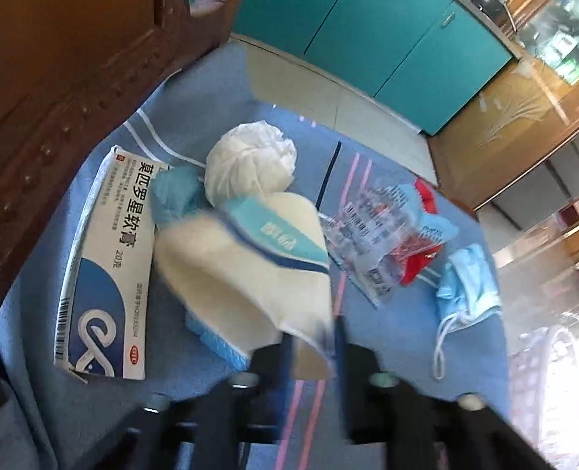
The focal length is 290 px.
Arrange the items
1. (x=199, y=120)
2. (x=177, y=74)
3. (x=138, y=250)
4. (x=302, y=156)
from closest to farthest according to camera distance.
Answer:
(x=138, y=250)
(x=177, y=74)
(x=199, y=120)
(x=302, y=156)

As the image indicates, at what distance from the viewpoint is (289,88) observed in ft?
3.713

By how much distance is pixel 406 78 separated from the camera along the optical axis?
1220 mm

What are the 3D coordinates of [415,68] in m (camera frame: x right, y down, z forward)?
(0.602, -0.841, 1.159)

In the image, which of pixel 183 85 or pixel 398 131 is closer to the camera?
pixel 183 85

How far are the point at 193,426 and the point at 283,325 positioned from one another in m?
0.059

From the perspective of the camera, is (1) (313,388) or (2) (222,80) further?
(2) (222,80)

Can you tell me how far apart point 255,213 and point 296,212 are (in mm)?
26

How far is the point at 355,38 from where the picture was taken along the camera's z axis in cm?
111.2

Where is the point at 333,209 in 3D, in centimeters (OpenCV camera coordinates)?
(3.6, -2.1, 23.4)

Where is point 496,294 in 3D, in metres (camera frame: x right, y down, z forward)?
(0.175, 0.048, 0.195)

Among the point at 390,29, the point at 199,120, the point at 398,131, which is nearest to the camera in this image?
the point at 199,120

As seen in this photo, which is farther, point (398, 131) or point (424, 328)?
point (398, 131)

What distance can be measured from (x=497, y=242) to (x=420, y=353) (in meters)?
1.585

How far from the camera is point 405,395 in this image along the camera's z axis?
6.7cm

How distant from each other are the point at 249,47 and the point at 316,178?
51.78 inches

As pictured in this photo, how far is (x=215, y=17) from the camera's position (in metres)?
0.176

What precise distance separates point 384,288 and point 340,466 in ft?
0.426

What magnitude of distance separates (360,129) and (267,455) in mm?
1266

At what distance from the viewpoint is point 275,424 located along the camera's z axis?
0.064 metres

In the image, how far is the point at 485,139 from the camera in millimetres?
1057

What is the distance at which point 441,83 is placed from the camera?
46.52 inches

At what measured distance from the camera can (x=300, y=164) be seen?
0.806ft
